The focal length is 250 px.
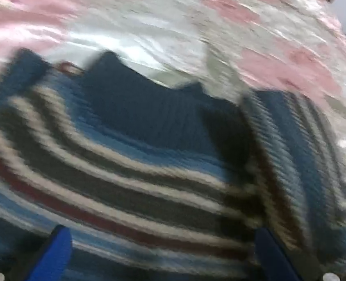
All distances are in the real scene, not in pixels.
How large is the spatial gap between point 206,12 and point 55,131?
392mm

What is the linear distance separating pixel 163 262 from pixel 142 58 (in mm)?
210

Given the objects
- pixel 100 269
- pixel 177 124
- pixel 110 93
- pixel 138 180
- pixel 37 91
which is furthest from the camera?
pixel 177 124

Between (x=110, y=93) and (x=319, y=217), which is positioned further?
(x=110, y=93)

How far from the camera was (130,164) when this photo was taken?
0.173m

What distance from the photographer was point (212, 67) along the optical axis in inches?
12.83

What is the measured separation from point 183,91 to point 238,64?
150 mm

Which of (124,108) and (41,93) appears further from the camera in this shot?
(124,108)

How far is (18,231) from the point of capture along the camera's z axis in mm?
109

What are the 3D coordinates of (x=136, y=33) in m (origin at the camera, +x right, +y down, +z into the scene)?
(-0.044, -0.132, 0.288)

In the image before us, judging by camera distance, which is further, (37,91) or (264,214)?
(264,214)

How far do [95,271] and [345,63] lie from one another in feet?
3.145

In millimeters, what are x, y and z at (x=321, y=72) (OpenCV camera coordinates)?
(362, -174, 528)

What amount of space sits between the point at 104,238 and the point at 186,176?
74 mm

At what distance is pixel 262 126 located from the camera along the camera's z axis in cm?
18.9

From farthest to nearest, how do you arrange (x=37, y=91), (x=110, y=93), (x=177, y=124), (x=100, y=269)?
(x=177, y=124) > (x=110, y=93) > (x=37, y=91) > (x=100, y=269)

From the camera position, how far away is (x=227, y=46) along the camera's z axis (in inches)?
15.06

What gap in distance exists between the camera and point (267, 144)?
0.591 ft

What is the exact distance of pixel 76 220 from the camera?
13.2 cm

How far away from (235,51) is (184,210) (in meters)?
0.307

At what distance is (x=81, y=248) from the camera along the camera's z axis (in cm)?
12.4

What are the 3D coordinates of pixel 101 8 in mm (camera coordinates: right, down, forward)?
(-92, -176, 290)

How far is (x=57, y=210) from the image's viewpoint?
5.13 inches
